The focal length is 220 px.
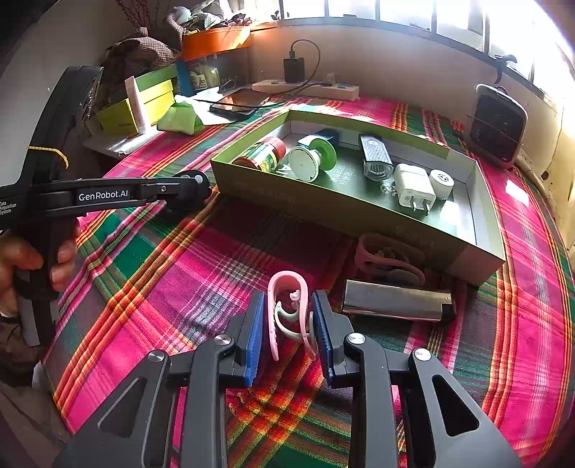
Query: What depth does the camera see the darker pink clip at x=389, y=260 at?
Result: 124 mm
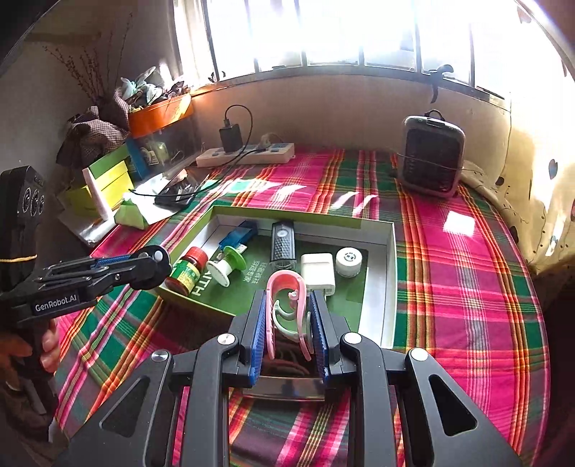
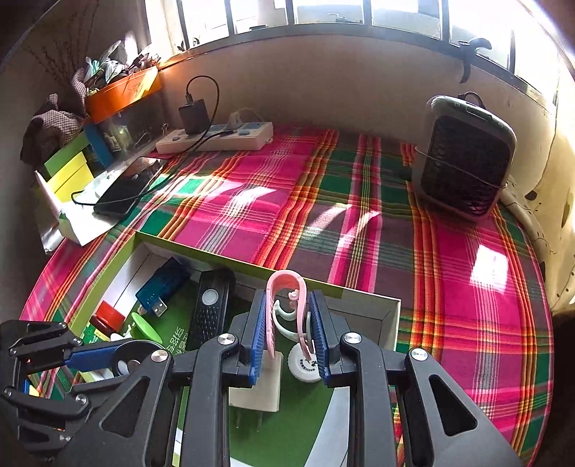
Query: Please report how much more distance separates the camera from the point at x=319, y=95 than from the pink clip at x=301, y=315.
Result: 242 mm
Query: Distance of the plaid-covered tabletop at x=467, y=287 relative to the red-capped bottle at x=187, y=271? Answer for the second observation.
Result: 318 mm
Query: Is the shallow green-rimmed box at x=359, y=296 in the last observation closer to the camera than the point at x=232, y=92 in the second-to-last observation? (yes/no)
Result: Yes
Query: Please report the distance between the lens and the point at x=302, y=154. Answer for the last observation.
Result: 320 mm
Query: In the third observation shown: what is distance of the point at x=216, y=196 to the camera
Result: 260 mm
